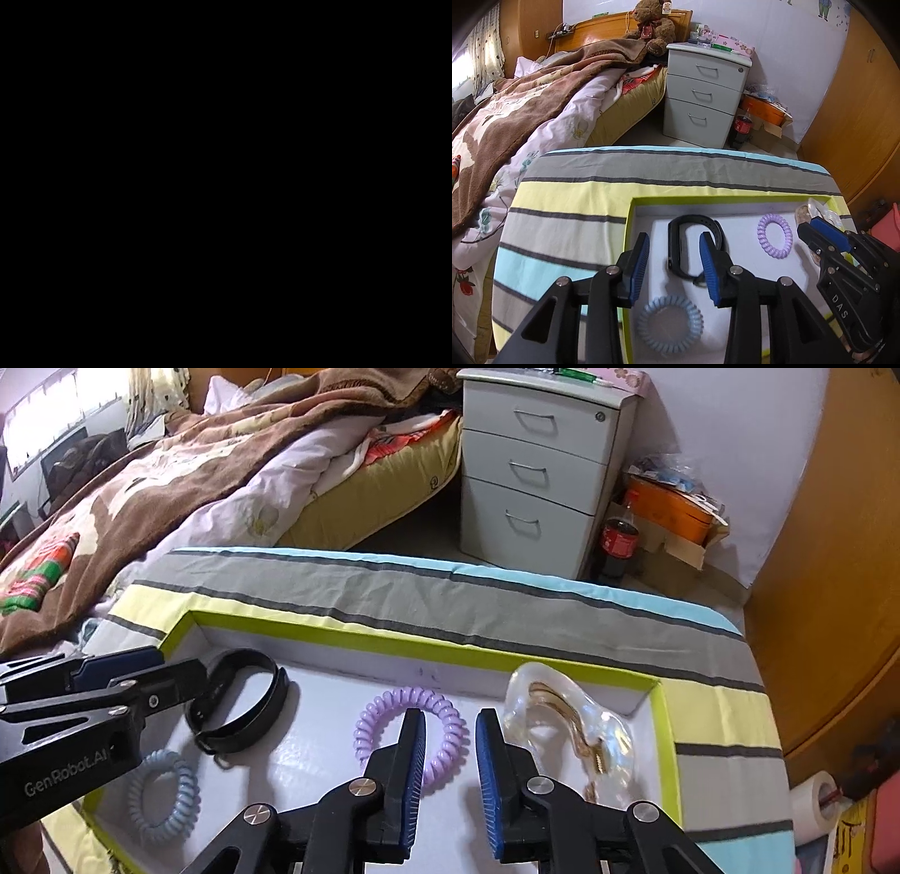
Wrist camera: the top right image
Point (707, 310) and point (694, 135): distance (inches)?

About 37.7 inches apart.

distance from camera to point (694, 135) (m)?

Roughly 0.968 meters.

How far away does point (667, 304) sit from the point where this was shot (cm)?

Somewhere near 12.2 centimeters.

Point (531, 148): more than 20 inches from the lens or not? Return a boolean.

false

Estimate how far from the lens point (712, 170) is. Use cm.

Around 22.2 centimeters.

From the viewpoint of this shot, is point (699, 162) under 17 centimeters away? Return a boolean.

false

